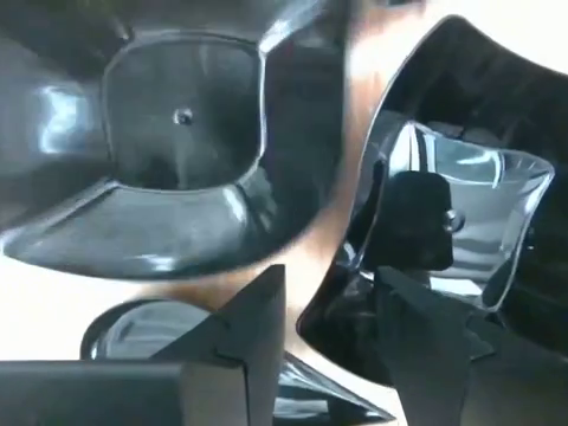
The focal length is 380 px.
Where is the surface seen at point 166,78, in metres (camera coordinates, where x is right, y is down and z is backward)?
(-0.035, -0.040, -0.115)

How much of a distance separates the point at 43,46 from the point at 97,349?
3.64 inches

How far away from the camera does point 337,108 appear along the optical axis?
11.4cm

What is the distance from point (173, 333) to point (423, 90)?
0.361 ft

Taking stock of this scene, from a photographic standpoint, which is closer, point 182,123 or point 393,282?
point 393,282

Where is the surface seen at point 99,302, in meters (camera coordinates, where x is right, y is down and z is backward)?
(-0.059, 0.029, -0.123)

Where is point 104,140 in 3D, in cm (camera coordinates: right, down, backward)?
(-5.5, -2.2, -11.8)

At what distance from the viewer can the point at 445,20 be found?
4.26 inches

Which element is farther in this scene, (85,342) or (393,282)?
(85,342)

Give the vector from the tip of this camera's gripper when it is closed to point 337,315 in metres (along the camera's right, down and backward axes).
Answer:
(0.004, 0.013, -0.011)

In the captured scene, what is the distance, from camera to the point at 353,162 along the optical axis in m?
0.117

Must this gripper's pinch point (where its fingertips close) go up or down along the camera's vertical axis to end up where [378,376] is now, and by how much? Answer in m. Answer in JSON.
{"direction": "down", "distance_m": 0.031}

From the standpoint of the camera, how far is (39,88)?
0.111 metres

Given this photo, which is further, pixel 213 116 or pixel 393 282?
pixel 213 116

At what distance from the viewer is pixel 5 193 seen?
112 mm

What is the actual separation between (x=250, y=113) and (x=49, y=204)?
0.067 metres

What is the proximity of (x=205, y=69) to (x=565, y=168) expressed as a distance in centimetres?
11.5

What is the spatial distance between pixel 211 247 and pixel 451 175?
0.080m

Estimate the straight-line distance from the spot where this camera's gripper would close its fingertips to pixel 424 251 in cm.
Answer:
3.6

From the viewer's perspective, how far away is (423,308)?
0.076m

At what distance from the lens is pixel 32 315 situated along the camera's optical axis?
123 millimetres

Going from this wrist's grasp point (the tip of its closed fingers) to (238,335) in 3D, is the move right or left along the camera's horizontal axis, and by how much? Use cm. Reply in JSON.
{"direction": "left", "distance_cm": 2.1}

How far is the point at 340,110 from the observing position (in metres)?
0.114

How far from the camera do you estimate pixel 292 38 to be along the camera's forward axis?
109 mm

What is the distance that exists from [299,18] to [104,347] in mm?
118
